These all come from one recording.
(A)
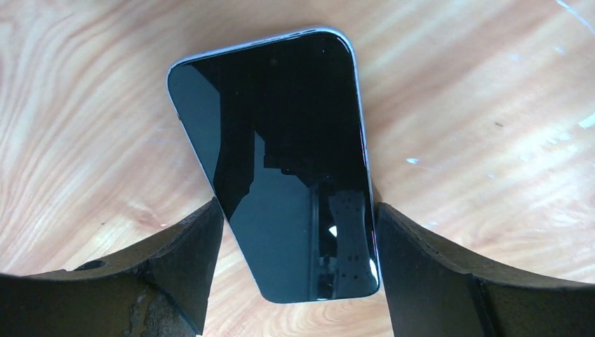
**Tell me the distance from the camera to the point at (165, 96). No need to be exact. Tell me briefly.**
Roughly 13 centimetres from the viewpoint.

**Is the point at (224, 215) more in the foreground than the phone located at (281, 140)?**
Nope

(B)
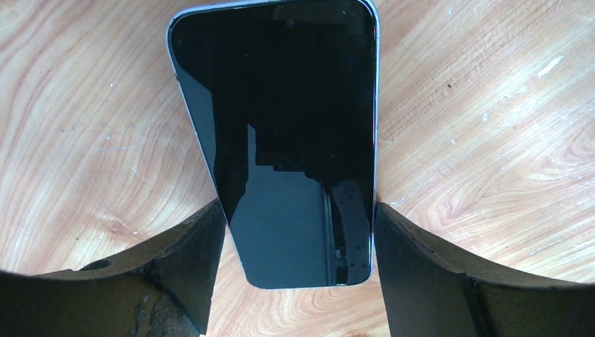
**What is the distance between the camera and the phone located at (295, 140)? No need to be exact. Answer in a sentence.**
Its depth is about 12 centimetres.

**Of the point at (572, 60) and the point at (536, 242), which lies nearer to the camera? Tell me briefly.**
Closer: the point at (572, 60)

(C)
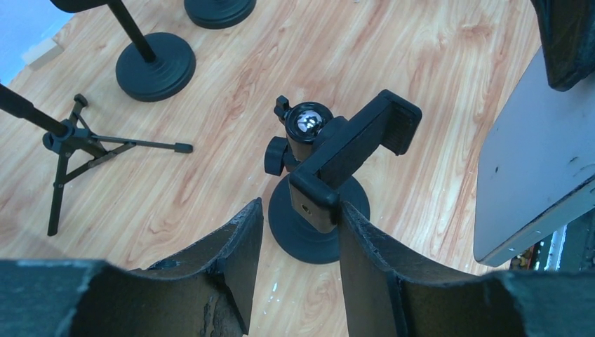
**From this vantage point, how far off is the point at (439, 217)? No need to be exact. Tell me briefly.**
Close to 33 centimetres.

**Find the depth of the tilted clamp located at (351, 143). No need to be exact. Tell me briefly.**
Roughly 14 centimetres from the viewpoint.

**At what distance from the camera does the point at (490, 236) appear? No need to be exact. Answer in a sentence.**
That's 12 centimetres.

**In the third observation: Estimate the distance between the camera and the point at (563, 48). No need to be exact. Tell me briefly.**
Estimated at 8 centimetres.

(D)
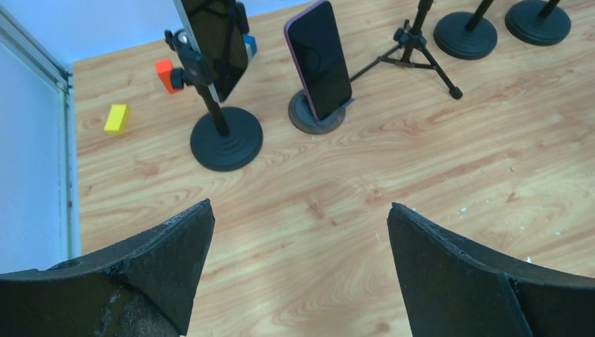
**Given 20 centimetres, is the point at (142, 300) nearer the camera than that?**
Yep

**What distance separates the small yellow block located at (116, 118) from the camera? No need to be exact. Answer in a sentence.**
The small yellow block located at (116, 118) sits about 49 centimetres away.

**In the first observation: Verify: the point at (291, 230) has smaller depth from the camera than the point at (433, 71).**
Nope

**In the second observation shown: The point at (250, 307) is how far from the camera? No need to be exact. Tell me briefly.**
Somewhere near 20 centimetres.

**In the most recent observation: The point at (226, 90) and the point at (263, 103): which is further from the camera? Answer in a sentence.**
The point at (263, 103) is more distant.

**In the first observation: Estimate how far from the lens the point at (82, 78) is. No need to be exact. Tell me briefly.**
13 centimetres, roughly.

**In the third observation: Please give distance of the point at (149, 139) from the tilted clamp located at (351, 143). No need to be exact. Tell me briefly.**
34 centimetres

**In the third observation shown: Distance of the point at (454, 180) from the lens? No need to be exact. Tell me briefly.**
Around 35 centimetres.

